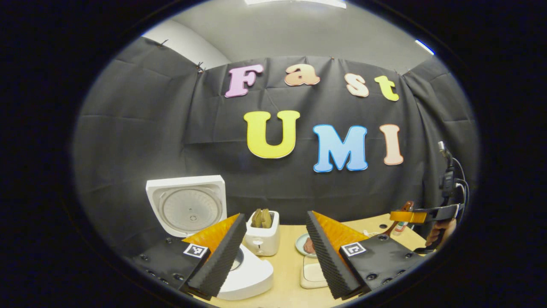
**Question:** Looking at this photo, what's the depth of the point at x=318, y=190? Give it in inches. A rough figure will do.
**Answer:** 31 inches.

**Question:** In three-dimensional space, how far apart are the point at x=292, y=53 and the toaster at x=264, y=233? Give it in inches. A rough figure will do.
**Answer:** 101 inches.

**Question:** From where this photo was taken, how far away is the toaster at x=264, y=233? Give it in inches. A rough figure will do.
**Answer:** 18 inches.

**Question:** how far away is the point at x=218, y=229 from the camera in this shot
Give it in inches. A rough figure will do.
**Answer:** 4 inches.

